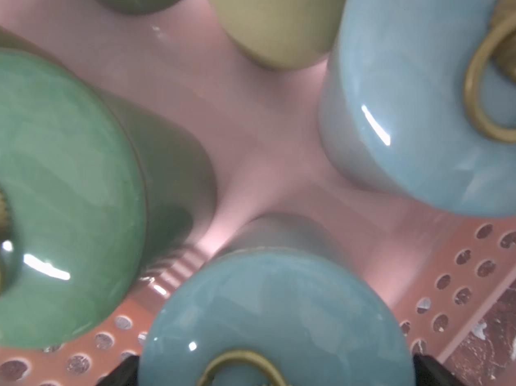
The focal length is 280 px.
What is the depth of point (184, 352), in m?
0.07
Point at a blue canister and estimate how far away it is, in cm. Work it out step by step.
Position in the image: (272, 327)
Edges: (147, 337), (403, 337)
Size in the image = 403 − 147 = 256 px
Real size ≈ 6.9 cm
Distance from the camera = focal length × real size / size in the image = 280 × 6.9 / 256 = 7.5 cm
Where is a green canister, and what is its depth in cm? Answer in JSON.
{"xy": [48, 186], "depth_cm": 6.9}
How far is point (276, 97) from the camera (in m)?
0.15
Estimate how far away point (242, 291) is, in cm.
7.2
